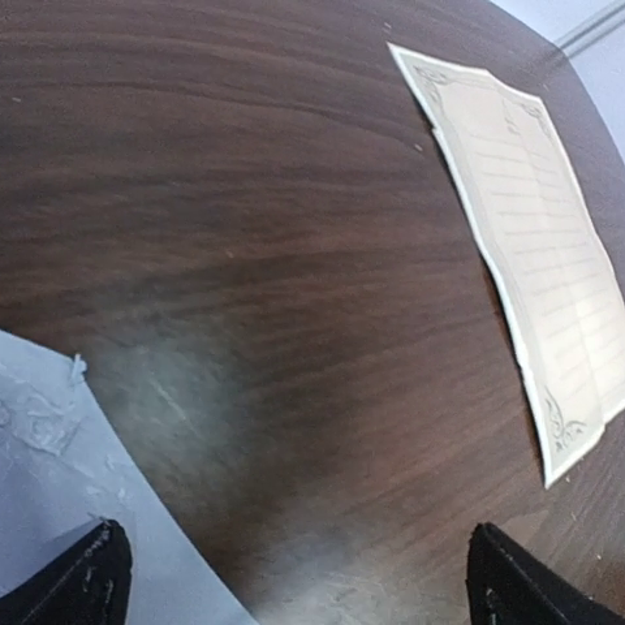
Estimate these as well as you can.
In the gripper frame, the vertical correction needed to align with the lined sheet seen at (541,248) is 33 mm up.
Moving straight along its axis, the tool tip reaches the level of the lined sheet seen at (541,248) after 170 mm.
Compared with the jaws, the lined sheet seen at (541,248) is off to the right.
